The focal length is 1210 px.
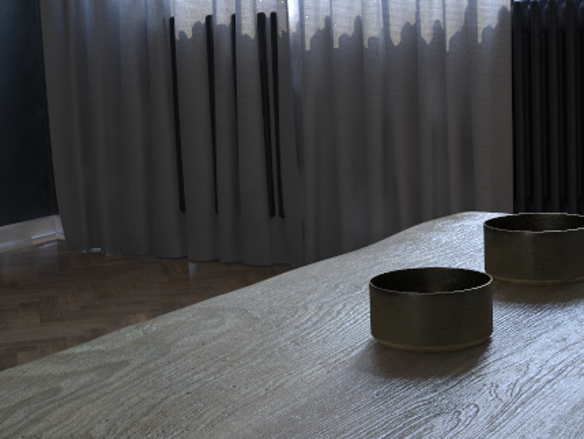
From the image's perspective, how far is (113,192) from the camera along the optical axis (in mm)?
3885

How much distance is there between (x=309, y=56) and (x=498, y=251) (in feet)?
8.58

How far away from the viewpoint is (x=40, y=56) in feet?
13.6

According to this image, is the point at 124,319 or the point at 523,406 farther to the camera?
the point at 124,319

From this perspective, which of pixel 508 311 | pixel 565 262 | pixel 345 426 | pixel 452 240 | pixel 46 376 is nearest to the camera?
pixel 345 426

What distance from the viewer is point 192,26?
11.7 feet

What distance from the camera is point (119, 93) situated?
381 centimetres

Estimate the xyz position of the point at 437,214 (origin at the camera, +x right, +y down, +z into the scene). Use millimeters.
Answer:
(388, -13, 3213)

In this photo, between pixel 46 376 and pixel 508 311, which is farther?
pixel 508 311

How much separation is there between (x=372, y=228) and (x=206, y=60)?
752mm

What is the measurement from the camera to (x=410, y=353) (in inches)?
23.6

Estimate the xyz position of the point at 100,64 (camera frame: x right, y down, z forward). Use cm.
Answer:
(-60, -49, 379)

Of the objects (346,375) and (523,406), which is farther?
(346,375)

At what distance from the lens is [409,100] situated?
321 centimetres

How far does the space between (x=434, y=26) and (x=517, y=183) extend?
0.46 meters

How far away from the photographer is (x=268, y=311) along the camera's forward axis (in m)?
0.70

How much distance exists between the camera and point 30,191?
163 inches

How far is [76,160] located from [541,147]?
156 centimetres

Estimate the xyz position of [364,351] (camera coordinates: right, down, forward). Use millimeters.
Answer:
(36, 66, 610)

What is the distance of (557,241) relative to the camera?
2.40 ft

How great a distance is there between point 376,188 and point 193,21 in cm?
78

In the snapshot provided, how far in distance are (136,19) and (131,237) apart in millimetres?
682

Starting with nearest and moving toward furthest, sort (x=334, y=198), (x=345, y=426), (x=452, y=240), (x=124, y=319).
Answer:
(x=345, y=426)
(x=452, y=240)
(x=124, y=319)
(x=334, y=198)
